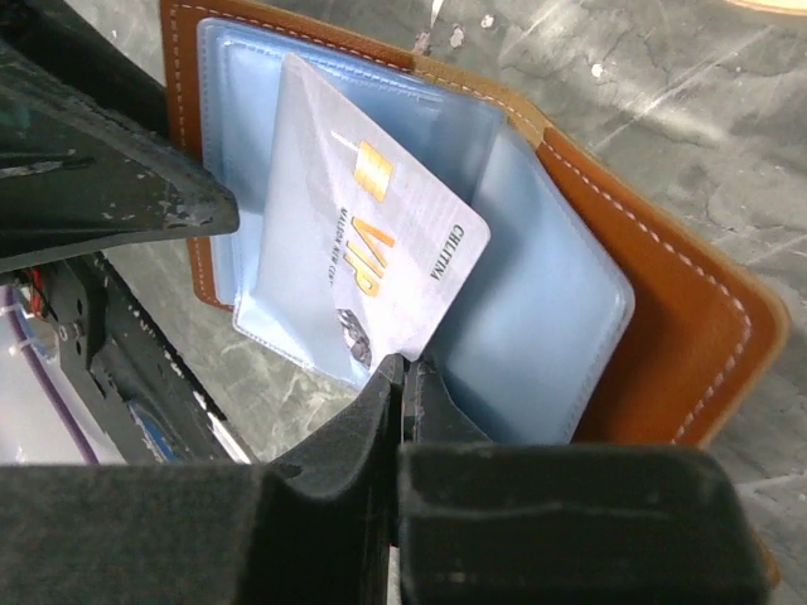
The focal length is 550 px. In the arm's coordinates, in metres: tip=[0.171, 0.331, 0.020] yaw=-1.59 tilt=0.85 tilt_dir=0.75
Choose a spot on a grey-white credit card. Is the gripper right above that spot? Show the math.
Grey-white credit card: at (362, 252)
Going straight down, the gripper lands at: (440, 355)
Error right in the picture ≈ 0.000 m
Error up in the picture ≈ 0.035 m
Picture right, in the arm's axes = (cos(yaw), sin(yaw)) = (cos(-1.59), sin(-1.59)) = (-0.019, -1.000)
Picture up, in the arm's axes = (-sin(yaw), cos(yaw)) = (1.000, -0.019)
Move = error right * picture right + error up * picture up = 0.000 * (-0.019, -1.000) + 0.035 * (1.000, -0.019) = (0.035, -0.001) m
Target = tip + move = (0.171, 0.331) + (0.035, -0.001) = (0.206, 0.330) m
Length of the move = sqrt(0.035^2 + (-0.001)^2) = 0.035 m
Lined up (within 0.02 m)? 0.035 >= 0.02, so no
